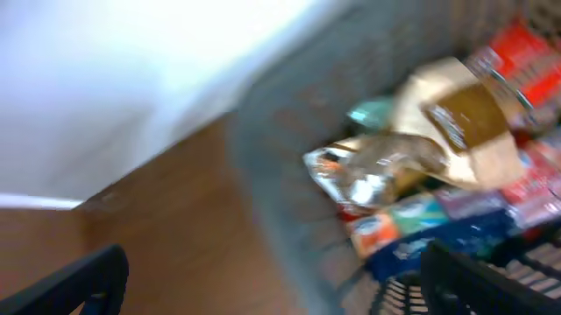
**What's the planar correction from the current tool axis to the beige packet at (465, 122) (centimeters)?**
20.5 centimetres right, 3.1 centimetres down

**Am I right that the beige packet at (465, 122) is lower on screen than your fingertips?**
no

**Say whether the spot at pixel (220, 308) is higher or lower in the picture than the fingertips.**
lower

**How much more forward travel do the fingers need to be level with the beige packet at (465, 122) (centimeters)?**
~22.8 centimetres

